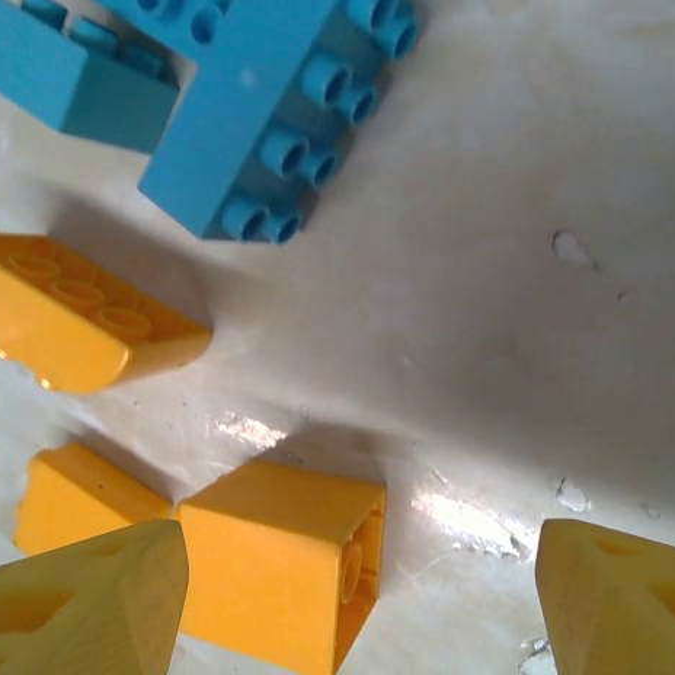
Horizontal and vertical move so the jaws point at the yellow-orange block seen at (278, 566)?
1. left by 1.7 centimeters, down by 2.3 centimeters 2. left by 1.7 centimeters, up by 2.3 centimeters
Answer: 1
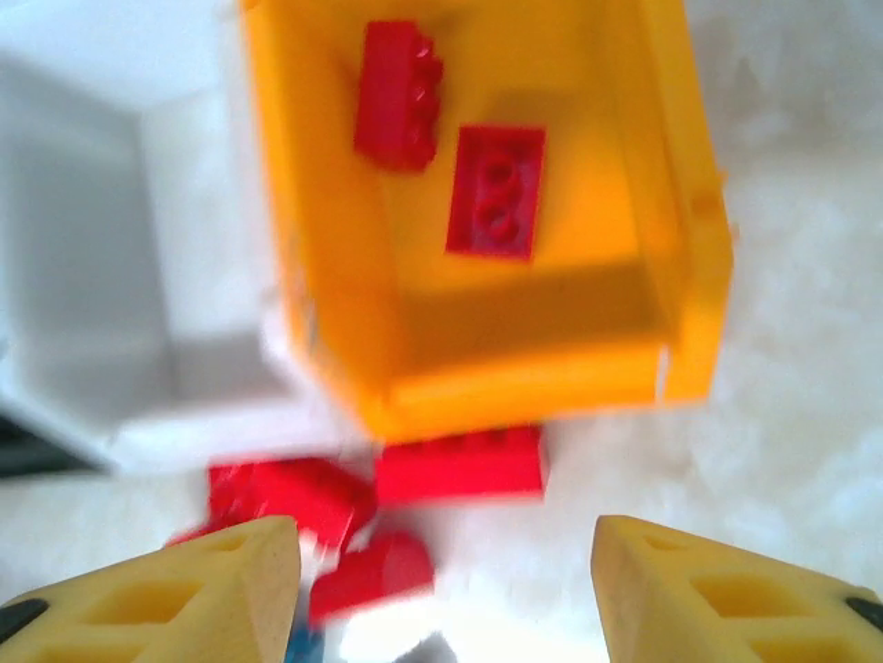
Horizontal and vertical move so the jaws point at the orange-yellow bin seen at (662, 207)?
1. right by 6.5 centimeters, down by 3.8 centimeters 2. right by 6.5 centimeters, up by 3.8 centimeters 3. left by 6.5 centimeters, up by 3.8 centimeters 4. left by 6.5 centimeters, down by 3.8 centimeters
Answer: 2
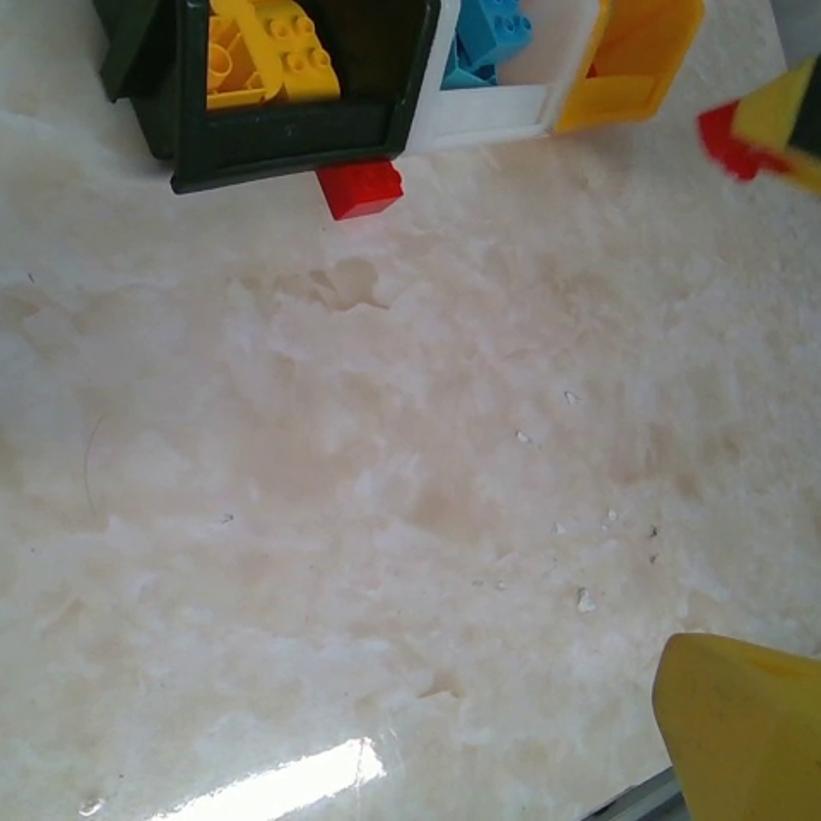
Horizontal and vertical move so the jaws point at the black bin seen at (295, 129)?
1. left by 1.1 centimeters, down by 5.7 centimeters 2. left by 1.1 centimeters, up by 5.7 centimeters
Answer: 2
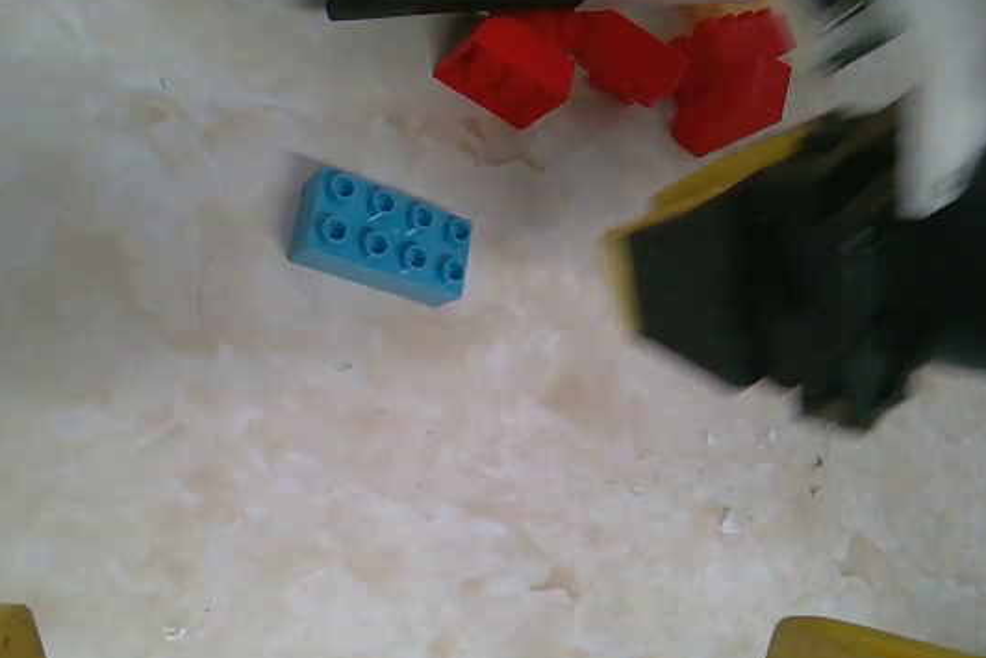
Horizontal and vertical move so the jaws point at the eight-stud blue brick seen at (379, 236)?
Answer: left by 0.9 centimeters, up by 0.4 centimeters
